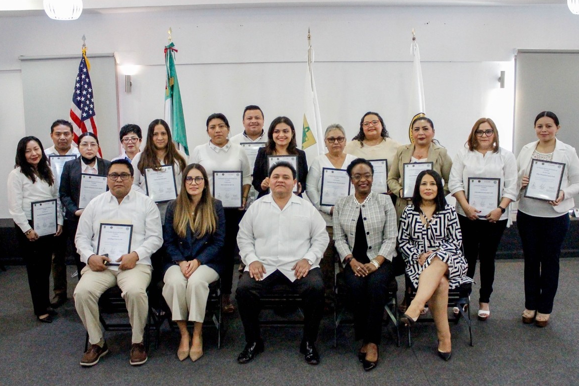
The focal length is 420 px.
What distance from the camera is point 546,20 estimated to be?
5.63m

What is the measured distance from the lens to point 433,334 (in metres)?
3.25

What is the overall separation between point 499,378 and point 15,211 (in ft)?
12.5

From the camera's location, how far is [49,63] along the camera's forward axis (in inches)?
228

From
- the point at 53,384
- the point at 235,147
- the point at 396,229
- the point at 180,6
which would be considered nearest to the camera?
the point at 53,384

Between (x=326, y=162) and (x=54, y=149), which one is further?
(x=54, y=149)

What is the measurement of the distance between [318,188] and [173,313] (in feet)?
5.01

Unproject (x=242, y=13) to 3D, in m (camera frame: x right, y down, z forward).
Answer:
(-0.62, -2.38, 5.64)

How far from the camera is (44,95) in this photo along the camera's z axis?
5.82 meters

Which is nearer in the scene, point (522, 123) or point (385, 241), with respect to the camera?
point (385, 241)

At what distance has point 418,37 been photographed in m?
5.66

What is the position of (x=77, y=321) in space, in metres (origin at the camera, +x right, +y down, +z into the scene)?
(-1.81, 1.10, 3.63)

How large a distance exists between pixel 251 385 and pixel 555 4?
6029 mm

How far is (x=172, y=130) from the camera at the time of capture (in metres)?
5.17

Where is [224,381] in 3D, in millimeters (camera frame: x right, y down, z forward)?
(-401, 1171, 2625)

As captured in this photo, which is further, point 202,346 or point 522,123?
point 522,123

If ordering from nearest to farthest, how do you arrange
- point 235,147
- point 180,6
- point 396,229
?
1. point 396,229
2. point 235,147
3. point 180,6

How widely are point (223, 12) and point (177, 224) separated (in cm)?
366

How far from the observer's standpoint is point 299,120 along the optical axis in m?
5.86

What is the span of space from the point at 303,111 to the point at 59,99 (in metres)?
3.32

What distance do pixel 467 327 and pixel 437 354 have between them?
0.58 meters

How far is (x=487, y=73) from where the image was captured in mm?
5700

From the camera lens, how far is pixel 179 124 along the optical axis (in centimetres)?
514
